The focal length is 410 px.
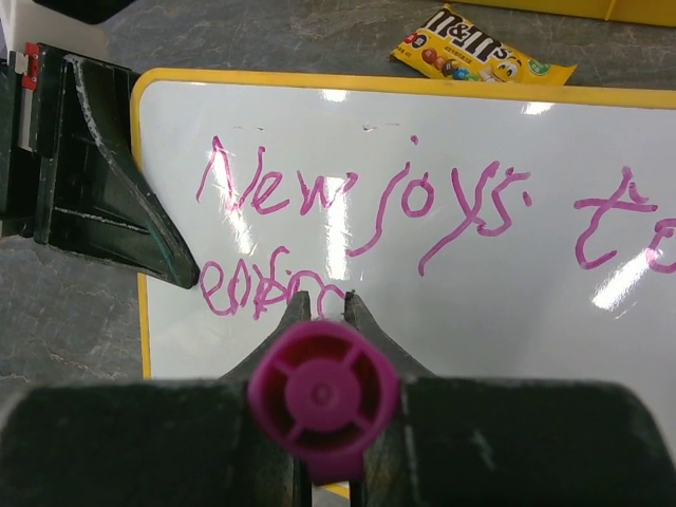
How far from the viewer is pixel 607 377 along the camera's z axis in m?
0.15

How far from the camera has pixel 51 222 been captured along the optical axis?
213 millimetres

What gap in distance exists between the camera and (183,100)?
0.20 meters

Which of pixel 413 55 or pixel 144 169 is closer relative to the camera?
pixel 144 169

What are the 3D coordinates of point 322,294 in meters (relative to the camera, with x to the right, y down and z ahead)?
(-0.006, 0.019, 0.198)

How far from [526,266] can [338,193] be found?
83 mm

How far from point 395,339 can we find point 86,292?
0.30 metres

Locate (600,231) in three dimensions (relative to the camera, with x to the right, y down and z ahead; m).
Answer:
(0.094, -0.008, 0.145)

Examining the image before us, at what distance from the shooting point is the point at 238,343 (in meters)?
0.22

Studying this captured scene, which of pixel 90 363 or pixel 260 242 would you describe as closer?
pixel 260 242

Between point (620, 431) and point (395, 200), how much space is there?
144 mm

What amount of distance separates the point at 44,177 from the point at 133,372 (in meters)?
0.17

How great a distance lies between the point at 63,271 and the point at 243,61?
0.26 m

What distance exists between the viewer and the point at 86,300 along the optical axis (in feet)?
1.17

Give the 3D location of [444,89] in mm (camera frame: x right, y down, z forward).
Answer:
(41, -63, 157)

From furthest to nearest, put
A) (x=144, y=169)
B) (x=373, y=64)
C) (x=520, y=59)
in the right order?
(x=373, y=64), (x=520, y=59), (x=144, y=169)

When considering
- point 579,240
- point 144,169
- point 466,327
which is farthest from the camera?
point 144,169

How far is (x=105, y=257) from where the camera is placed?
8.86 inches

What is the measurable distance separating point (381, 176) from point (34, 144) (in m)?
0.17

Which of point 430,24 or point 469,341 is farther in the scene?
point 430,24

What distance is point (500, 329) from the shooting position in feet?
0.54

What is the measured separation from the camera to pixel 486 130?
0.503 ft

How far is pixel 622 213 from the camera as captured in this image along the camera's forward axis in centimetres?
14.2
